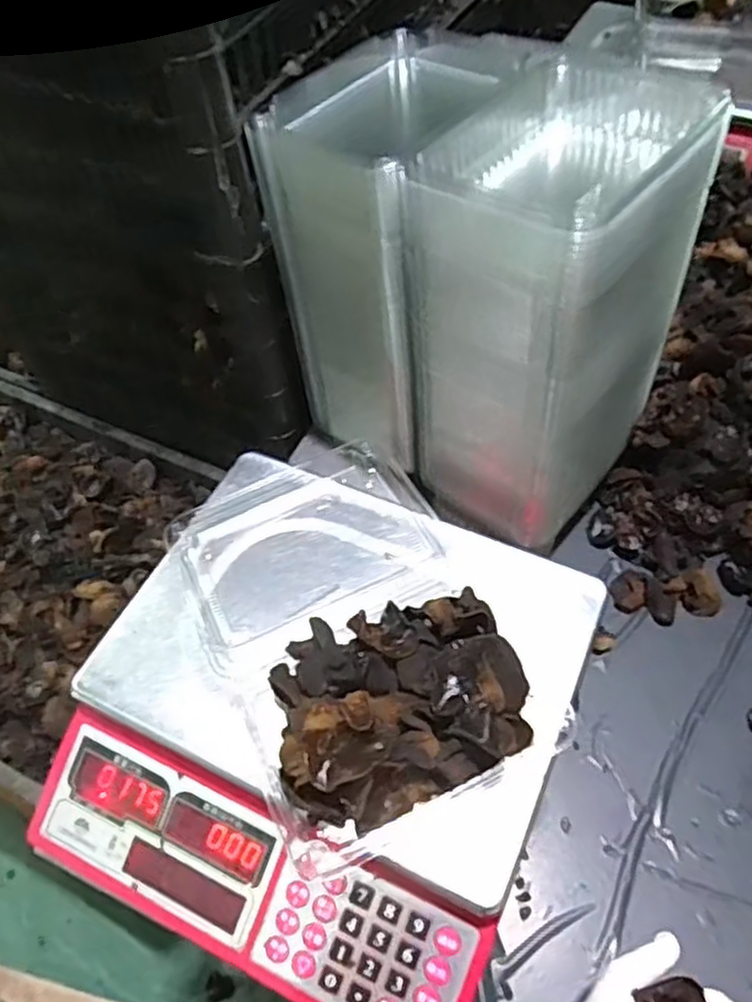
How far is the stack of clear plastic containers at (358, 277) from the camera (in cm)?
61.2
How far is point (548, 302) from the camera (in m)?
0.476
